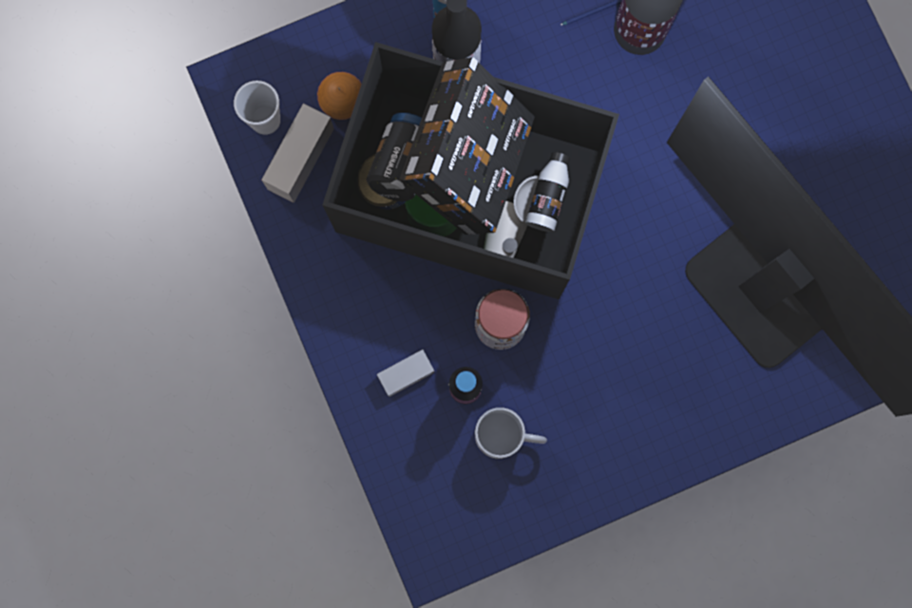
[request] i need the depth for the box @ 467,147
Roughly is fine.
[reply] 2.0 meters
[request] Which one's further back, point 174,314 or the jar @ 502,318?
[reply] point 174,314
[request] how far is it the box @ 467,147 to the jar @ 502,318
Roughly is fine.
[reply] 0.3 meters
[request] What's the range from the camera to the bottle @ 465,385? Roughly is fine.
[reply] 2.1 meters
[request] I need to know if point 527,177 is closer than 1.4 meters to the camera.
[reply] no
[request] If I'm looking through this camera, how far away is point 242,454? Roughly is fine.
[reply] 2.9 meters
